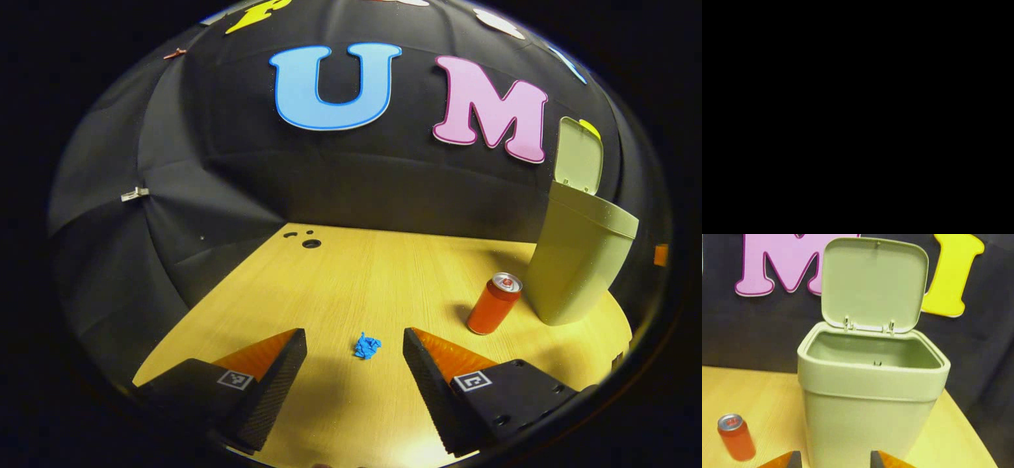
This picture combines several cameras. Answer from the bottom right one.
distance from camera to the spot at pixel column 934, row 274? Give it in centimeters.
I'd estimate 51.4 cm.
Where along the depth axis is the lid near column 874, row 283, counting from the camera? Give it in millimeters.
Close to 368 mm.
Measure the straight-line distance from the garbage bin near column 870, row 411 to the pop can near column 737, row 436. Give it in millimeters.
approx 251 mm
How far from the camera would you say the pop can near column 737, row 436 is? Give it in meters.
Approximately 0.301 m.
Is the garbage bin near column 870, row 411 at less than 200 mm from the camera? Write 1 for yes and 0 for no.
0
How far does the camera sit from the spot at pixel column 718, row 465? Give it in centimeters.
That's 30.3 cm.
